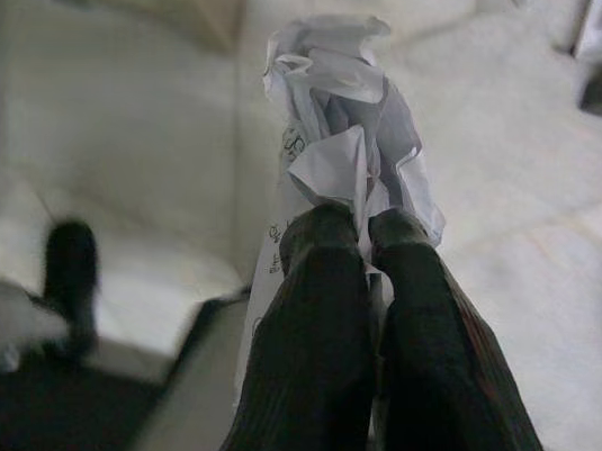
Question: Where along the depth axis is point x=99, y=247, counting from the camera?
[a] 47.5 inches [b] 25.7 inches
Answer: b

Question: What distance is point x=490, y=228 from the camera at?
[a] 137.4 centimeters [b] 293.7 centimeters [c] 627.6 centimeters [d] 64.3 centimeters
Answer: d

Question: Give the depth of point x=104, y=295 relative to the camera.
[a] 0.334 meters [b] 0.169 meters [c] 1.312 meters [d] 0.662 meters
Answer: d

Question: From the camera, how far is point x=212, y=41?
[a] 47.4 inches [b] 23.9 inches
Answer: b

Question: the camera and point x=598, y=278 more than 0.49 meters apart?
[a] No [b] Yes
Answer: b

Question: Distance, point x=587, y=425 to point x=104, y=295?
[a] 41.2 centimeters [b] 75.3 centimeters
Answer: b

